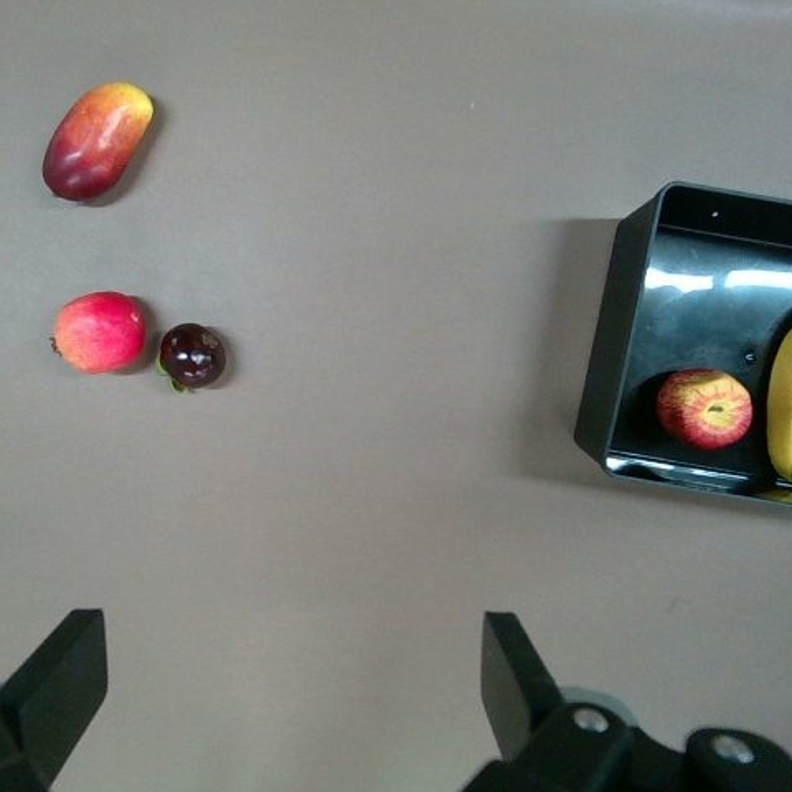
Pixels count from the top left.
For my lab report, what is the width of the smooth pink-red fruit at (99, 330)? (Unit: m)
0.079m.
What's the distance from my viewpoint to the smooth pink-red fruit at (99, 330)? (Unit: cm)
56.8cm.
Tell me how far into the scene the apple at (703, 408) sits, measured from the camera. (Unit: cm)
55.2cm.
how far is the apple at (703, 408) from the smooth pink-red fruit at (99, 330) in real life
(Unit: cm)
53.4cm.
